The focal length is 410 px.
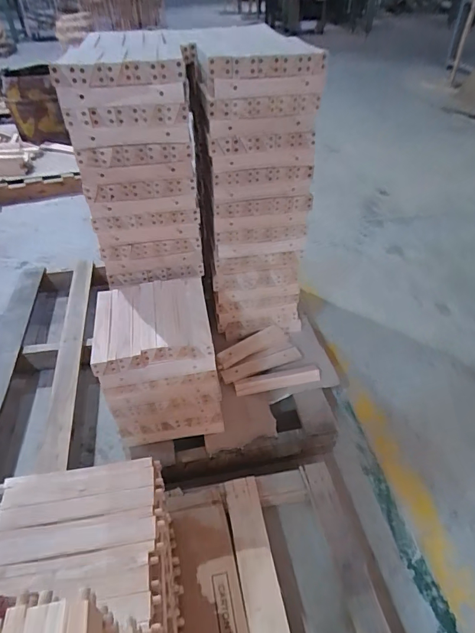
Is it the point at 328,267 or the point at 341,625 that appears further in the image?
the point at 328,267

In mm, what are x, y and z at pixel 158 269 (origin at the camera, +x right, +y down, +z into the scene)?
(-215, -127, 1107)

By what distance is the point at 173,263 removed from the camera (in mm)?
1096

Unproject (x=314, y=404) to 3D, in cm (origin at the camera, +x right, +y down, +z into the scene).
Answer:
(20.9, 24.2, 112.1)

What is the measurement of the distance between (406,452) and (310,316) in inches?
21.37

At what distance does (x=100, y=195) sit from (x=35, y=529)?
717mm

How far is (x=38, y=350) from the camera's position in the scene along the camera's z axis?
1399 millimetres

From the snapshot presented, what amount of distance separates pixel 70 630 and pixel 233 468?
0.79 meters

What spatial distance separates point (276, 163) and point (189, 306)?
40.4 centimetres

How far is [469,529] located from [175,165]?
1095 millimetres

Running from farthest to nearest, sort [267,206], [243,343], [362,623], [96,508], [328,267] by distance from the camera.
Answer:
[328,267] → [243,343] → [267,206] → [362,623] → [96,508]

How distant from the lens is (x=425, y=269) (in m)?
1.71

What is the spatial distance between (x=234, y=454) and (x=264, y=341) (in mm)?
354

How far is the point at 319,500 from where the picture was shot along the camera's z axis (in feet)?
3.03

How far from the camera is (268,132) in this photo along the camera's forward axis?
35.94 inches

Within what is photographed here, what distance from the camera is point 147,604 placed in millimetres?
565

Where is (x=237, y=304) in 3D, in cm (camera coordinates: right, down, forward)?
(0.1, -3.5, 124.6)

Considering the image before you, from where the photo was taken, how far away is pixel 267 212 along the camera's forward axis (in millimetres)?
1050

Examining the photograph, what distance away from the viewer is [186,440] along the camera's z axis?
1.07m

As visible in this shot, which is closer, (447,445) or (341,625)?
(341,625)

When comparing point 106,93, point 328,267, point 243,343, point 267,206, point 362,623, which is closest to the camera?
point 362,623

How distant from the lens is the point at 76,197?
99.89 inches

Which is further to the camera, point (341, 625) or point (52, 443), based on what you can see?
point (52, 443)
